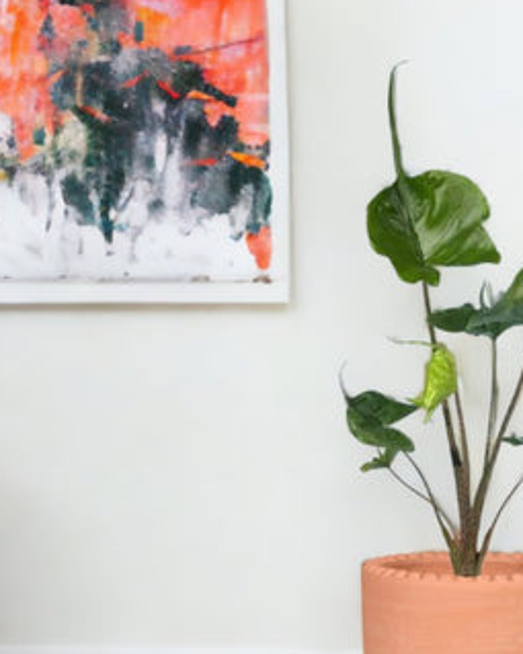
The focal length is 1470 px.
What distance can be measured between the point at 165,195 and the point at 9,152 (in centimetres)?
24

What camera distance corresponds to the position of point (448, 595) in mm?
1822

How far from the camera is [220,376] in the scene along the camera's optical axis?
217cm

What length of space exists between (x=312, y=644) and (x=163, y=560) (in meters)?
0.25

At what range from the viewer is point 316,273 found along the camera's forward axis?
217 centimetres

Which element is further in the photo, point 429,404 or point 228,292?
point 228,292

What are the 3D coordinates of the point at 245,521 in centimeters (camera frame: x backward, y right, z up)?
(-218, -2, -29)

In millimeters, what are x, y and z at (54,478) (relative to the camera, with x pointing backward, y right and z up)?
(-2191, -306, -224)

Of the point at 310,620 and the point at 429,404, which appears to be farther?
the point at 310,620

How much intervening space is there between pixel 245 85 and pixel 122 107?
7.1 inches

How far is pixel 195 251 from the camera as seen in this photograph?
2.14 meters

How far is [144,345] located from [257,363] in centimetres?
17

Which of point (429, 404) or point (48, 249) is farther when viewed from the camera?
point (48, 249)

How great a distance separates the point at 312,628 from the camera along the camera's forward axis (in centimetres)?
217

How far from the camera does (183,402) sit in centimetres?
218

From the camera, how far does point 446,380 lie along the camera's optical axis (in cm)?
182

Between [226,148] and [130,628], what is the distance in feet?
2.36

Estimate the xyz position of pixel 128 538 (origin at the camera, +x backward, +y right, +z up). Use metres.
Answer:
(-2.18, -0.20, -0.31)

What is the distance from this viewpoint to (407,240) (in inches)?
74.2

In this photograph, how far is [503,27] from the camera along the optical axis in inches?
84.4

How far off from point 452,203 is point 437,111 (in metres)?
0.32
